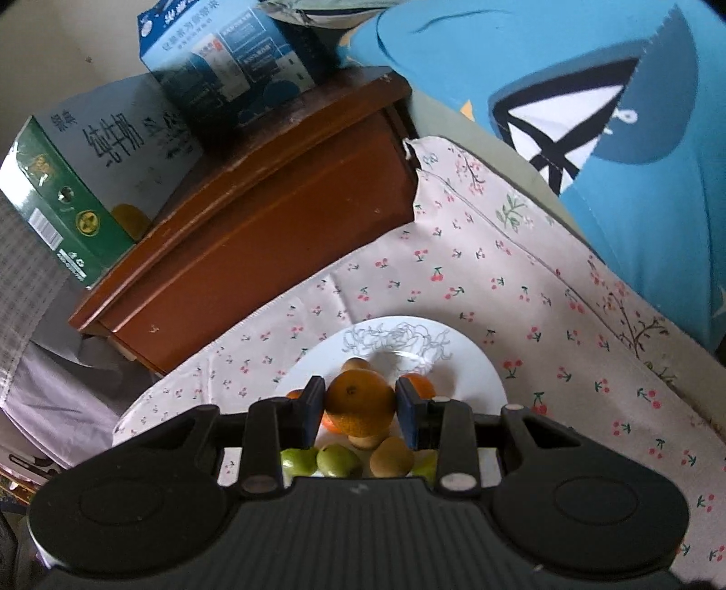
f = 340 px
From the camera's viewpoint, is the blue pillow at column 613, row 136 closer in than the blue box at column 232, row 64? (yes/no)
Yes.

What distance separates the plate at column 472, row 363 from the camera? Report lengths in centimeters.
22 cm.

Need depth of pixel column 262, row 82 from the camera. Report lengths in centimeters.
40 cm.

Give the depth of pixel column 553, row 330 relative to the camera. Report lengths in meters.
0.21 m.

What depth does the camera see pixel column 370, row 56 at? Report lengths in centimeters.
29 cm.

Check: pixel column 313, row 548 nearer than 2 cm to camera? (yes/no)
No.

